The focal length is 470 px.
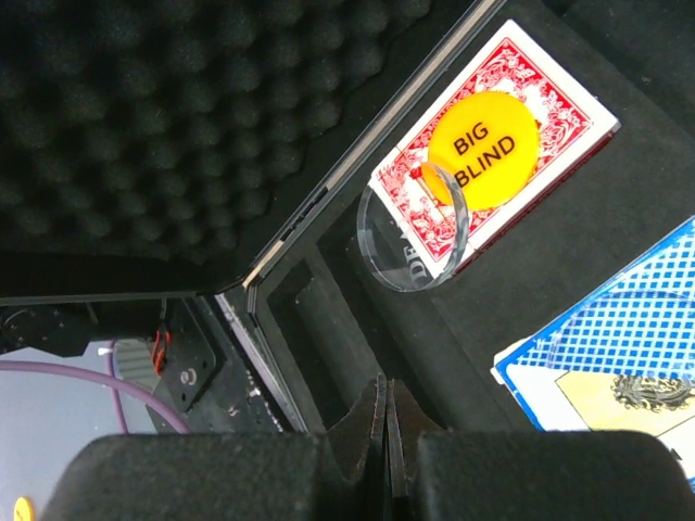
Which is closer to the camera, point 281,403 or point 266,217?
point 266,217

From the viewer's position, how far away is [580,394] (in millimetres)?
153

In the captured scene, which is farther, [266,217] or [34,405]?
[34,405]

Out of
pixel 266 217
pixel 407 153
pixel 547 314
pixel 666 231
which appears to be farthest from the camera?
pixel 266 217

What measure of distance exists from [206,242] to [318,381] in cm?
10.0

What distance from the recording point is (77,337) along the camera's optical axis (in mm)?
364

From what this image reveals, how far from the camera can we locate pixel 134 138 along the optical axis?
208mm

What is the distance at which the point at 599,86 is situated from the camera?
167 mm

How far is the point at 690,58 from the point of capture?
16.4 cm

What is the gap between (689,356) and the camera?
13.4 centimetres

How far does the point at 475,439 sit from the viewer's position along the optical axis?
39 millimetres

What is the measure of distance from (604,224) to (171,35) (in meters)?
0.17

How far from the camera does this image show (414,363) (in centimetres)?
23.3

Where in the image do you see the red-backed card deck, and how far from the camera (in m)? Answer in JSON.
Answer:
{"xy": [560, 96], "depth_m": 0.171}

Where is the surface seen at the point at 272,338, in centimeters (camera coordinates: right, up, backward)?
(-4.3, -4.5, -27.8)

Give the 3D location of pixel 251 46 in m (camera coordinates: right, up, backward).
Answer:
(-0.038, 0.087, -0.195)

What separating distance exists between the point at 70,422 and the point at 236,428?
0.27 meters

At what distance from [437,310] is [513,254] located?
52 millimetres
